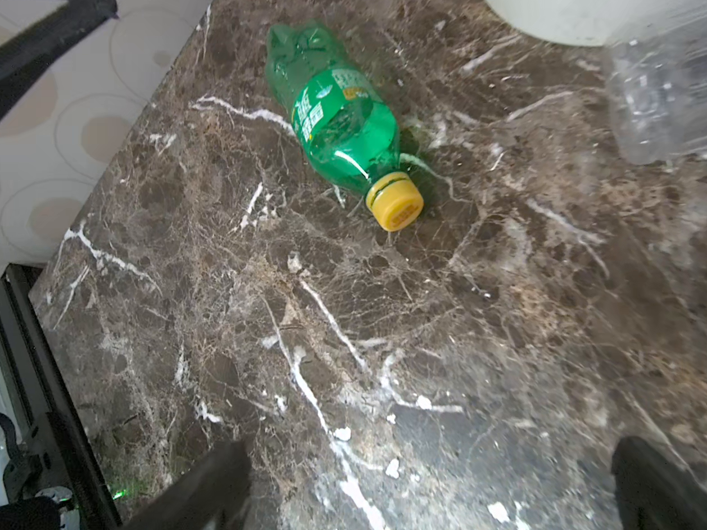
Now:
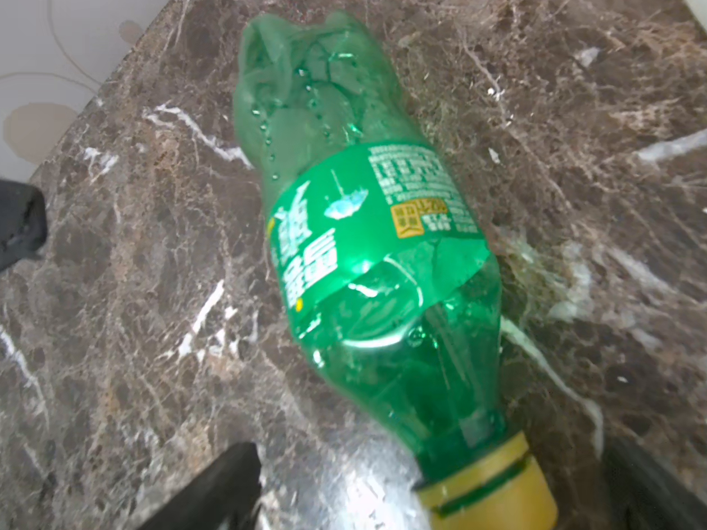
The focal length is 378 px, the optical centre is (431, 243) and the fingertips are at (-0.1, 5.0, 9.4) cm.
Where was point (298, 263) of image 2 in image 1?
[308, 120]
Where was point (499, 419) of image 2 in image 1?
[395, 166]
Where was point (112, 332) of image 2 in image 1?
[194, 231]
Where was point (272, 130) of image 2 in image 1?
[288, 74]
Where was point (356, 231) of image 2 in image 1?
[329, 100]
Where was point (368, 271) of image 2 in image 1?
[336, 114]
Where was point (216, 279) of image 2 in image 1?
[257, 183]
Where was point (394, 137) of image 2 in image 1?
[342, 66]
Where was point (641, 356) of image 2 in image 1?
[466, 152]
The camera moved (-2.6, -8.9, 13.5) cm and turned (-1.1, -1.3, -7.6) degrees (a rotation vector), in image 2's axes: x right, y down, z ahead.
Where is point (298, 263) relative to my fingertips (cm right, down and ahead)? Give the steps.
In image 1: (308, 120)
Lens distortion: small, but non-square pixels can throw off triangulation
Depth by eye ~ 9.7 cm
Right of the camera = (x - centre x) * depth / focal length = (298 - 431) * 9.7 / 378 = -3.4 cm
Down from the camera = (y - centre y) * depth / focal length = (263 - 243) * 9.7 / 378 = 0.5 cm
From the fingertips = (right, down, depth) - fingertips = (-3.4, 0.5, 9.7) - (-0.1, 5.0, 9.4) = (-3.3, -4.5, 0.3) cm
Between the fingers? no
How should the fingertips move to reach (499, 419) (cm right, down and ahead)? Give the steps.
In image 1: (395, 166)
Lens distortion: small, but non-square pixels can throw off triangulation
Depth by eye ~ 9.4 cm
Right of the camera ~ 1.7 cm
Down from the camera ~ 4.1 cm
From the fingertips = (right, down, depth) - fingertips = (1.7, 4.1, 9.4) - (-0.1, 5.0, 9.4) = (1.8, -0.9, 0.0) cm
Between the fingers? yes
